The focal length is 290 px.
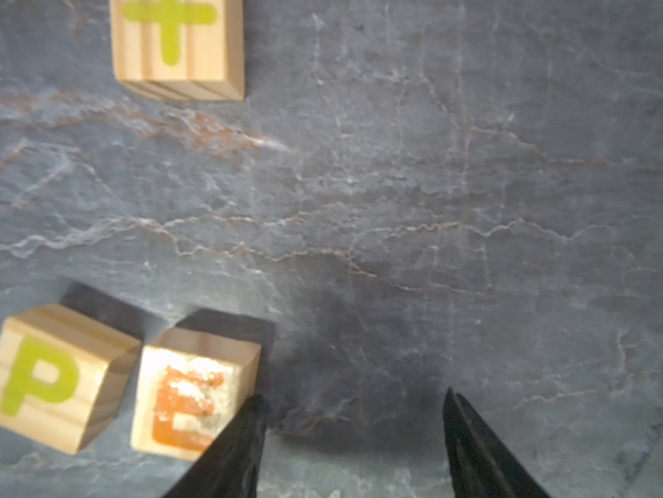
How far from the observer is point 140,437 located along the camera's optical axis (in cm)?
8.8

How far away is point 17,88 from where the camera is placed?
9.4 centimetres

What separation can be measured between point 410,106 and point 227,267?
0.07m

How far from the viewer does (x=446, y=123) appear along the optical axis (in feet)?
0.29

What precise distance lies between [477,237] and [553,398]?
6.0 centimetres

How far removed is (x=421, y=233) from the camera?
93mm

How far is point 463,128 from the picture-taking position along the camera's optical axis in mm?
89

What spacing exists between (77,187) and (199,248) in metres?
0.04

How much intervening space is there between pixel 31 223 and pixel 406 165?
0.12m

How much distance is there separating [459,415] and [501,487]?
23 mm

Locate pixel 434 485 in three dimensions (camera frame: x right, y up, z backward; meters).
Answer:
(0.036, -0.077, -0.101)

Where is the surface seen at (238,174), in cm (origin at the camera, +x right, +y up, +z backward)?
(-2.9, 2.2, -9.4)

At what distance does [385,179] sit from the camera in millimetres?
92

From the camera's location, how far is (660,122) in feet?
0.28

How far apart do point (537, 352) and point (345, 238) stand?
0.07m

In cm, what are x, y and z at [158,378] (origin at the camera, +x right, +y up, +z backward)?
(-4.8, -3.4, -8.6)

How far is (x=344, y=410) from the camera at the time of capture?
0.10m

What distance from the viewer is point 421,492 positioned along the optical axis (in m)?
0.10
